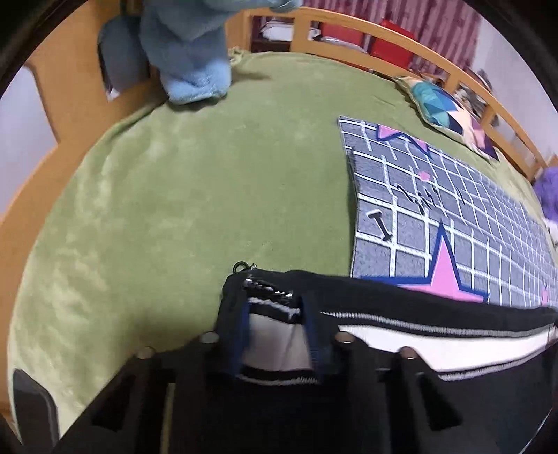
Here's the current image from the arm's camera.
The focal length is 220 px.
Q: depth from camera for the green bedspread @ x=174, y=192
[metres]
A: approximately 0.188 metres
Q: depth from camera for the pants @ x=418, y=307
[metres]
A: approximately 0.127 metres
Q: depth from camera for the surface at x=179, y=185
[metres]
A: approximately 0.194 metres
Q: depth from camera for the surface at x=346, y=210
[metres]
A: approximately 0.198 metres
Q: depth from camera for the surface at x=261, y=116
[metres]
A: approximately 0.286 metres
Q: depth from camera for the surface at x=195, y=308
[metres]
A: approximately 0.136 metres
